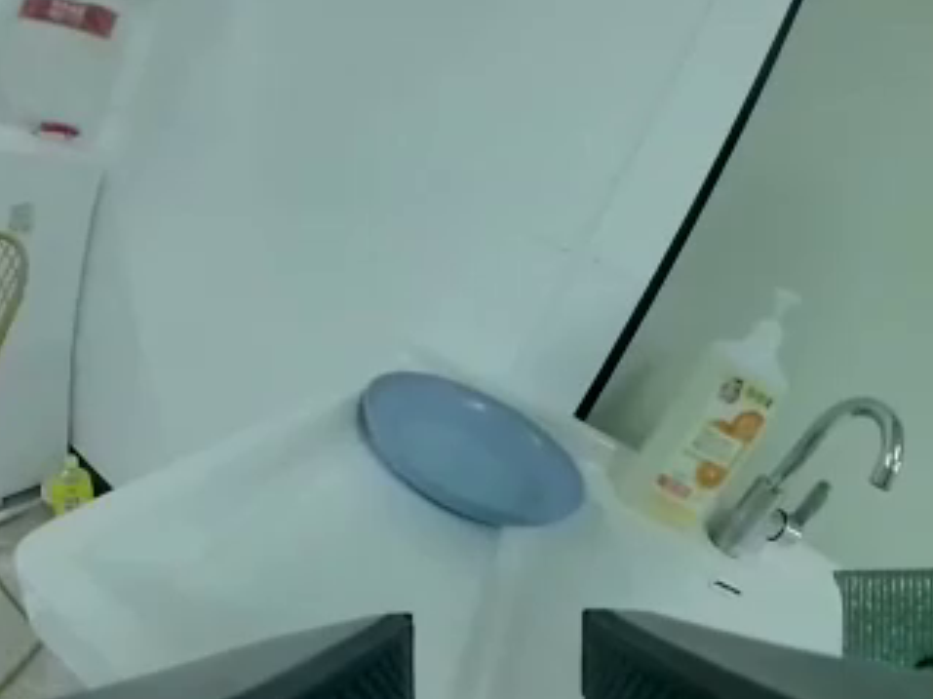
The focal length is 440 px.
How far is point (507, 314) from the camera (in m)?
0.575
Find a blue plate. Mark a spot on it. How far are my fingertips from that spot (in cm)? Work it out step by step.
Where the fingertips would meet: pixel (519, 594), depth ≈ 11.0 cm
Blue plate: pixel (469, 446), depth ≈ 48.3 cm
Ahead = object depth − fingertip depth = 48.3 − 11.0 = 37.3 cm
Right of the fingertips ≈ -3.0 cm
Down from the fingertips ≈ 0.6 cm
Total distance = √(ahead² + right² + down²) = √(37.3² + (-3.0)² + 0.6²) = 37.4 cm
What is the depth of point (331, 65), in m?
0.552
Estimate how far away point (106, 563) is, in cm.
16.8
